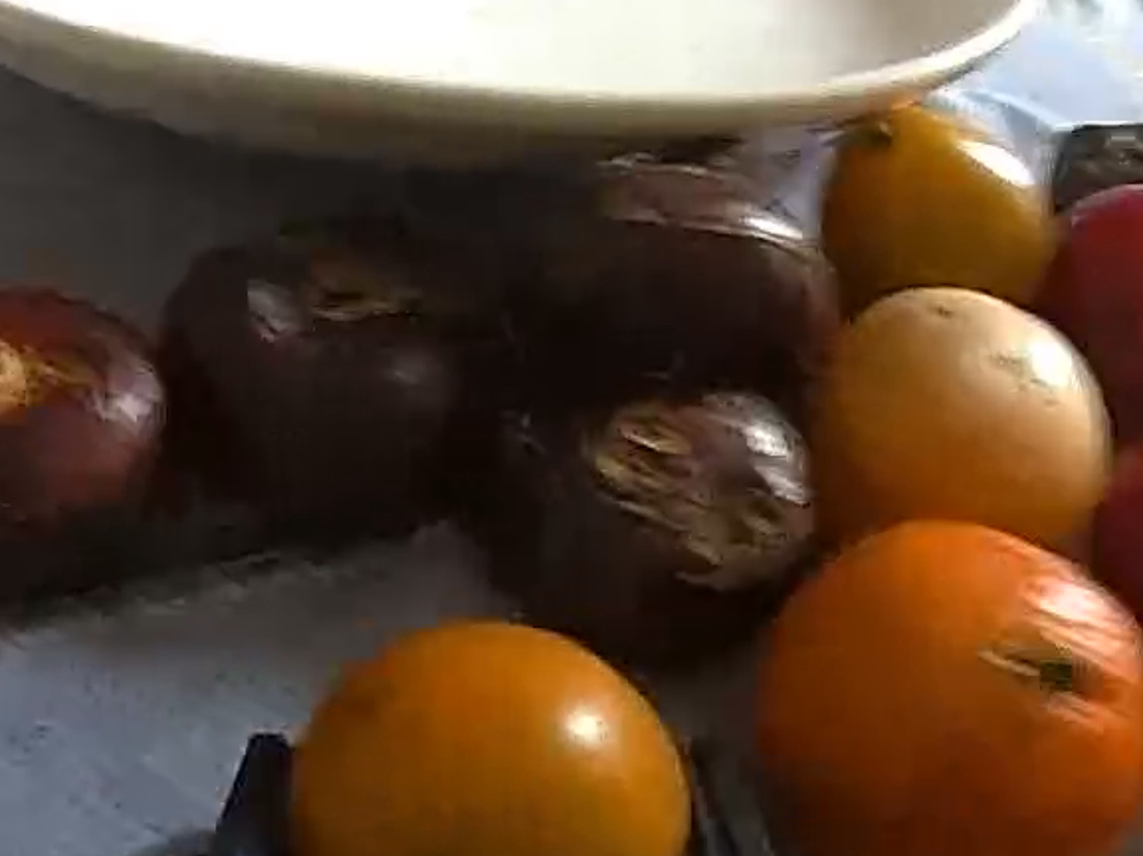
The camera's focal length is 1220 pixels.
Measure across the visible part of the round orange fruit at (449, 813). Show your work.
True size ≈ 3.5 cm
Edge pixels: (290, 813), (692, 813)
Apparent size = 692 − 290 = 402 px
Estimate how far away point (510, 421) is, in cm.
14.5
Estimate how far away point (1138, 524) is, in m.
0.14
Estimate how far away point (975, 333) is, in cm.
14.3
